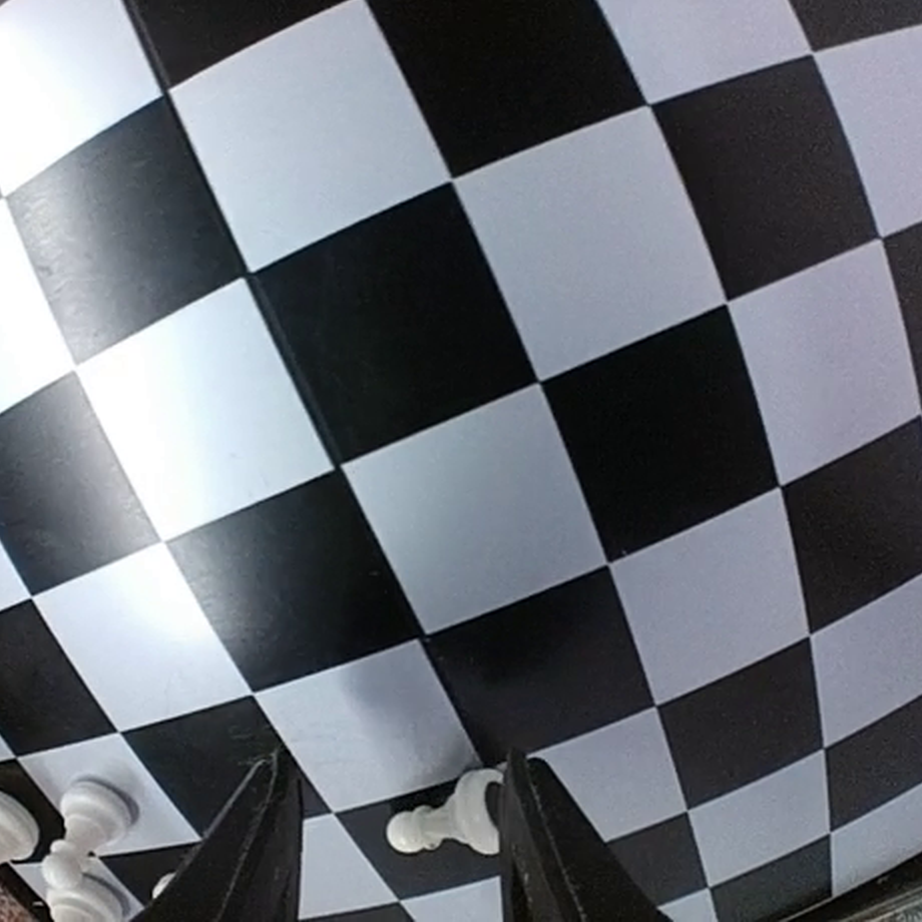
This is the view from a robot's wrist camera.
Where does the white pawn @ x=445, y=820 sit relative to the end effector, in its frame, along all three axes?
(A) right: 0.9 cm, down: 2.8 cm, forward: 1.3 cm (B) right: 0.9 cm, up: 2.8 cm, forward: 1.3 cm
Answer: (A)
